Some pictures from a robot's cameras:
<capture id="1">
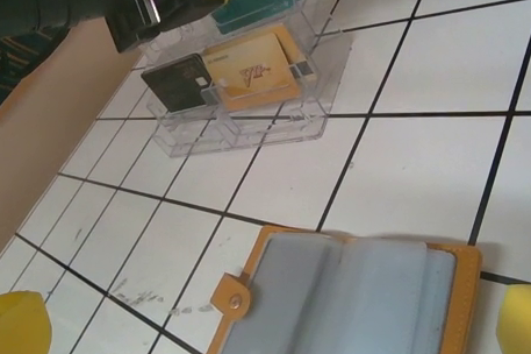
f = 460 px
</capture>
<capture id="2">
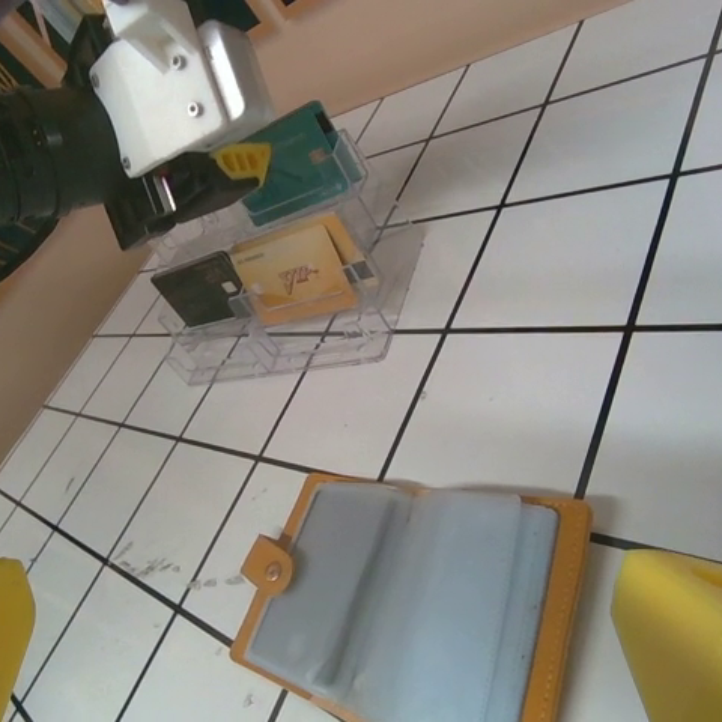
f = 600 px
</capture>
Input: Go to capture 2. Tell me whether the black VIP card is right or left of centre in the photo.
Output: Left.
